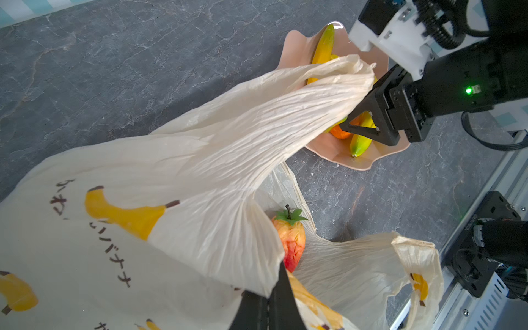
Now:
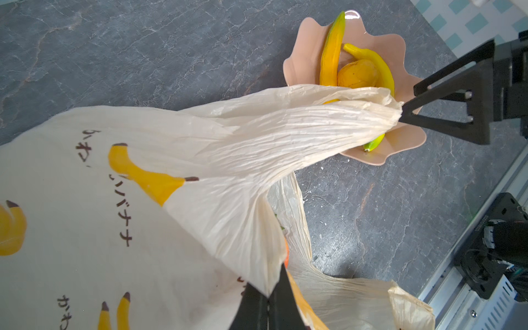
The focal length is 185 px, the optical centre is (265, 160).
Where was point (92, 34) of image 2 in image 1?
[86, 53]
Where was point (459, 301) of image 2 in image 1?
[452, 300]
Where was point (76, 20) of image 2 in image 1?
[70, 41]
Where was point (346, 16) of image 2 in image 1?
[334, 26]
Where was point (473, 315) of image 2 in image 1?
[466, 314]
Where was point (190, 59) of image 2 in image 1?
[182, 73]
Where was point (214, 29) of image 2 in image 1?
[204, 43]
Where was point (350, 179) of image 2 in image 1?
[340, 184]
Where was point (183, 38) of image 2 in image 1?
[174, 53]
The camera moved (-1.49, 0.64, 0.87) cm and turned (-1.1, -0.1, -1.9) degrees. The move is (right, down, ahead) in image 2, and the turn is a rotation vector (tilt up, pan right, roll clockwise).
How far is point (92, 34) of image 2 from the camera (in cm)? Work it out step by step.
Same point in image 1: (86, 53)
Lens distortion: small, but non-square pixels can throw off triangulation
Depth by eye ~ 29.3 cm
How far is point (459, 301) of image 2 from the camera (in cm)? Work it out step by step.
Same point in image 1: (452, 300)
Lens distortion: small, but non-square pixels can throw off triangulation
Depth by eye ~ 30.2 cm
